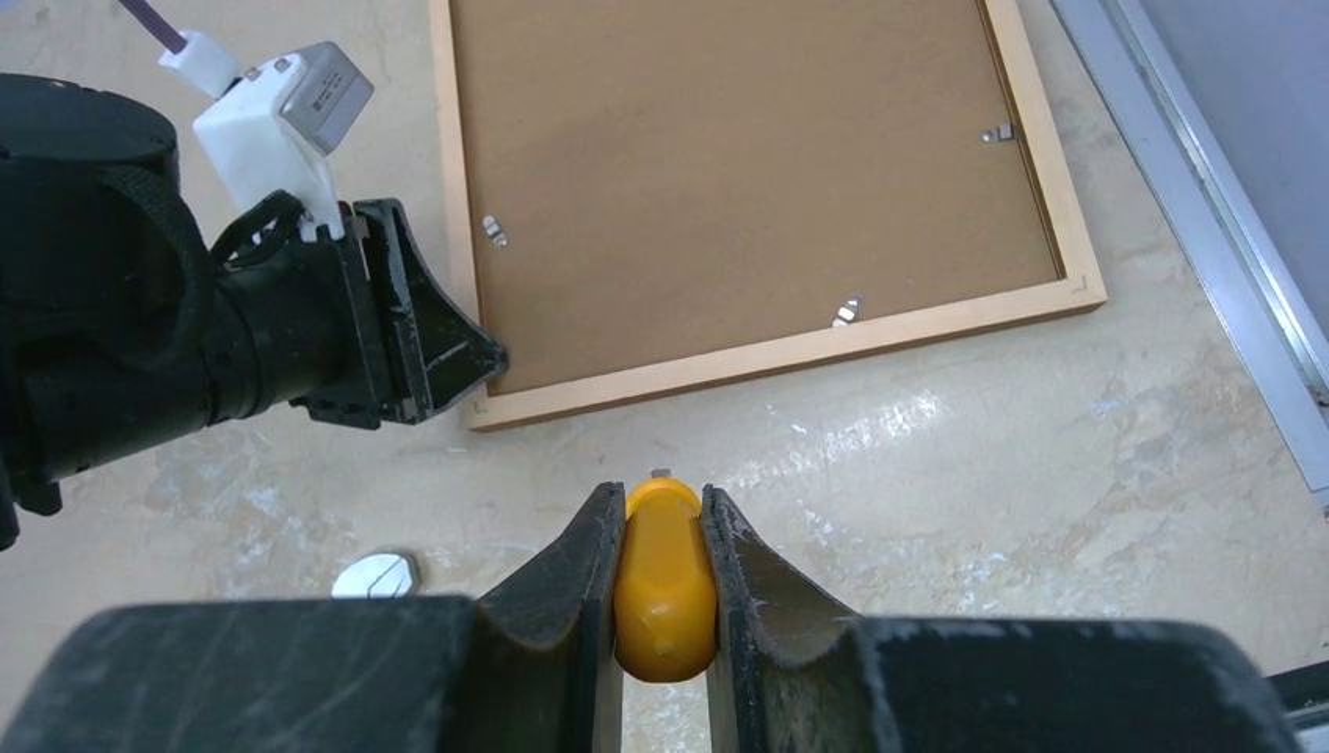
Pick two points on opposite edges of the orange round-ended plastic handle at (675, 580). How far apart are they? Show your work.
Real size ≈ 1.4 cm
Edge pixels: (616, 580), (712, 580)
Size in the image = 712 - 616 = 96 px
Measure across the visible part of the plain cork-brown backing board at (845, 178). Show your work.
Real size ≈ 34.0 cm
Edge pixels: (446, 215), (1063, 159)
Size in the image = √((1063 - 446)² + (215 - 159)²) = 620 px
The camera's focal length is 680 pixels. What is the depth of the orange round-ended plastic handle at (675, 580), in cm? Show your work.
Distance from the camera = focal length · real size / size in the image = 680 · 1.4 / 96 = 9.9 cm
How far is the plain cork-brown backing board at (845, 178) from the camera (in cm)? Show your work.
Distance from the camera = focal length · real size / size in the image = 680 · 34.0 / 620 = 37.3 cm
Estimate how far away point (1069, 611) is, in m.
0.322
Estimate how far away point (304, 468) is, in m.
0.414
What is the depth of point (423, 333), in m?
0.320
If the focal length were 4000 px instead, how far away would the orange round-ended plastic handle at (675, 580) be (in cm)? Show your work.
Distance from the camera = focal length · real size / size in the image = 4000 · 1.4 / 96 = 58.3 cm
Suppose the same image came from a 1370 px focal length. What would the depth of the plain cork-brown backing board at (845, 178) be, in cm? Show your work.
Distance from the camera = focal length · real size / size in the image = 1370 · 34.0 / 620 = 75.1 cm
